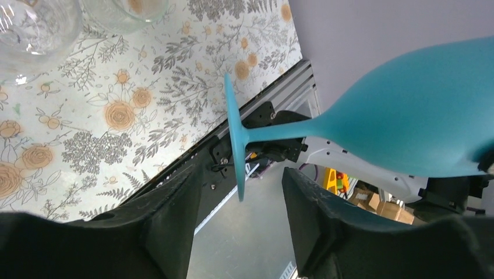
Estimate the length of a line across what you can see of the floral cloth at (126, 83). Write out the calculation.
Actual size: about 22.4 cm
Opposite edges: (84, 26), (180, 154)
Size in the image = sqrt((180 - 84)^2 + (154 - 26)^2) = 160 px
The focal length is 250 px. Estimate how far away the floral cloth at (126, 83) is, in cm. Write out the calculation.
Distance from the camera = focal length * actual size / size in the image = 250 * 22.4 / 160 = 35.0 cm
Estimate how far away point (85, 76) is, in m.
0.319
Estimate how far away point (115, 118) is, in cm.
35.0
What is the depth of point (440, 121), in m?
0.121
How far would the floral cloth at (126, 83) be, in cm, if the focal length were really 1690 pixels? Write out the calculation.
Distance from the camera = focal length * actual size / size in the image = 1690 * 22.4 / 160 = 236.6 cm
